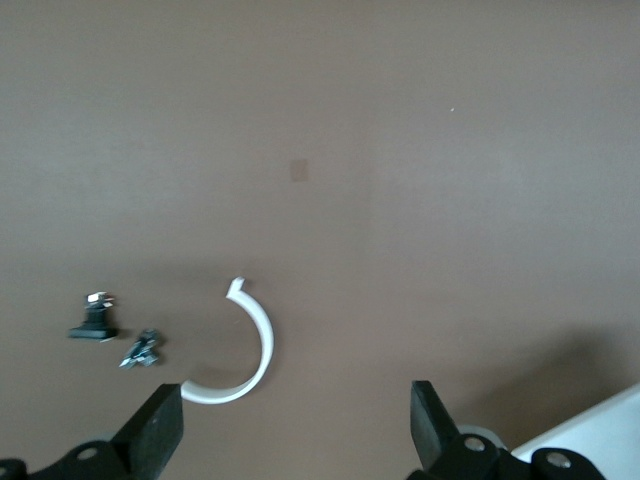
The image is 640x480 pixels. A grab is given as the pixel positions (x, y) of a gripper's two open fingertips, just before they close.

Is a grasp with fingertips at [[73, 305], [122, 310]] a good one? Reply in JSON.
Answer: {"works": true}

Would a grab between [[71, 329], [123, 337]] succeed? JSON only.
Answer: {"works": true}

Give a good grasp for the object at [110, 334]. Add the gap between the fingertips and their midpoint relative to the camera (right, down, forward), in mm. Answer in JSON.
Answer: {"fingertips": [[82, 306], [111, 312]], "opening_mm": 43, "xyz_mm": [-313, 91, 532]}

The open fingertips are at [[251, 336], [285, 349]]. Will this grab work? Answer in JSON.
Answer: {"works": true}

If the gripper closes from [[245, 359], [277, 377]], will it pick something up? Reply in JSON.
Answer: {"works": true}

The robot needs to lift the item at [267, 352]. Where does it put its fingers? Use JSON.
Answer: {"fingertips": [[254, 355], [276, 364]]}

